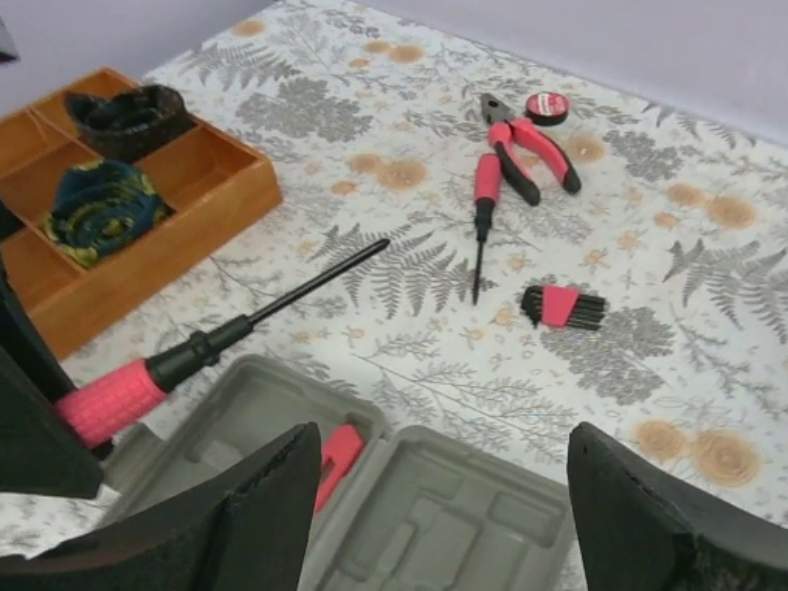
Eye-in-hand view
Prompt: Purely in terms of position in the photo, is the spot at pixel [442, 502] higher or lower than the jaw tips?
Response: lower

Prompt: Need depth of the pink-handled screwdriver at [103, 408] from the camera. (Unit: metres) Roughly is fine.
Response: 0.23m

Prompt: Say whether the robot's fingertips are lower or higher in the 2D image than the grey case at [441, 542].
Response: higher

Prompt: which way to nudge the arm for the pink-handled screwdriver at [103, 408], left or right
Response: left

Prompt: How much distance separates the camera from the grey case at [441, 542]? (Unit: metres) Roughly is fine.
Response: 0.34m

